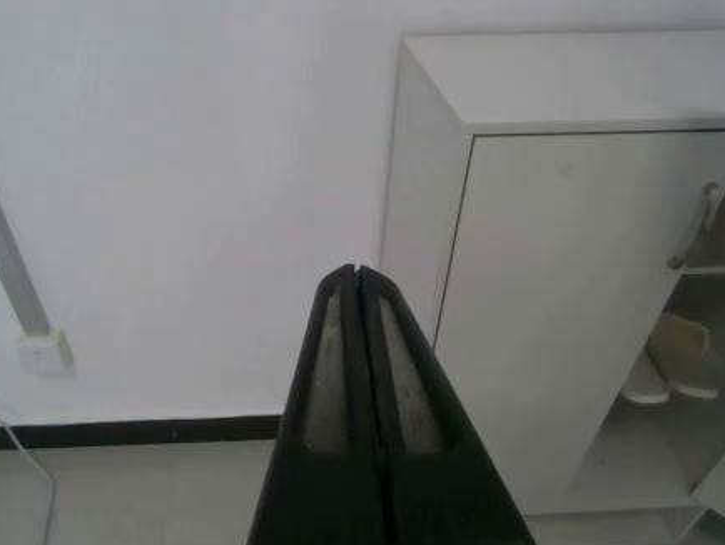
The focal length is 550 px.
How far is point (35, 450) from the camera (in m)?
1.039
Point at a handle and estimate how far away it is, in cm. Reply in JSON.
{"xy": [712, 193], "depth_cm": 45.3}
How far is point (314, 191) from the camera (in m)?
0.729
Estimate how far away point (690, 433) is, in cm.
83.4
